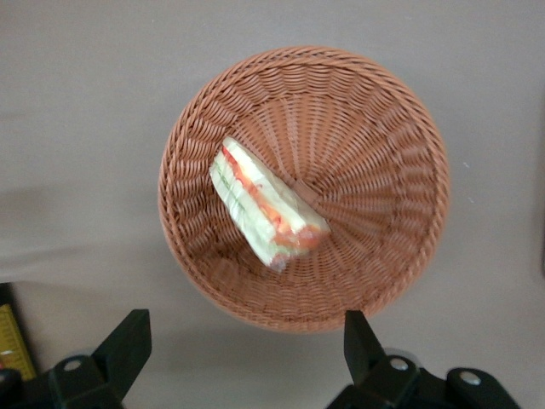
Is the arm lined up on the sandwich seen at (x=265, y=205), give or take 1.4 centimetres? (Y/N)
N
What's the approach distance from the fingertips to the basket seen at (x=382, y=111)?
19.1 centimetres
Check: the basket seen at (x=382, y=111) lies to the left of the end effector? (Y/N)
N
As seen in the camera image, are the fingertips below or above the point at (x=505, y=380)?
above
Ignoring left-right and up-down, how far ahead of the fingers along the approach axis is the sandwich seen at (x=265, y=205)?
12.9 centimetres
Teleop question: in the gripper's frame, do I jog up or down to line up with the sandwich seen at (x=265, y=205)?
up
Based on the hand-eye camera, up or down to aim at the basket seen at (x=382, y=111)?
up
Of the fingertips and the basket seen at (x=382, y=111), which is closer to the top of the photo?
the basket seen at (x=382, y=111)
